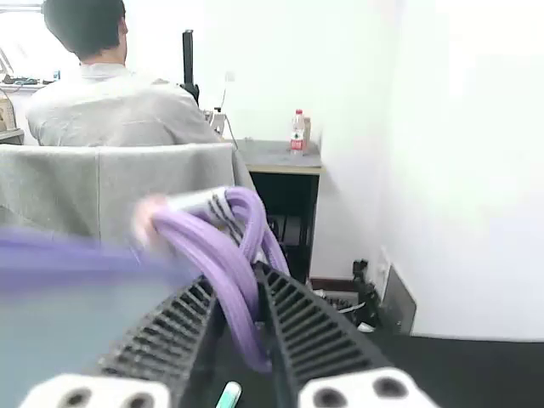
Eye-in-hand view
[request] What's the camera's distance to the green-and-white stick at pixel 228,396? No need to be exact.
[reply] 45 cm
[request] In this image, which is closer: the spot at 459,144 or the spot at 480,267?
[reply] The spot at 480,267
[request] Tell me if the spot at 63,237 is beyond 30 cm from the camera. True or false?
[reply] True
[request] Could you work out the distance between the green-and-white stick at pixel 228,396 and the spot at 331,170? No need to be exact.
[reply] 145 cm
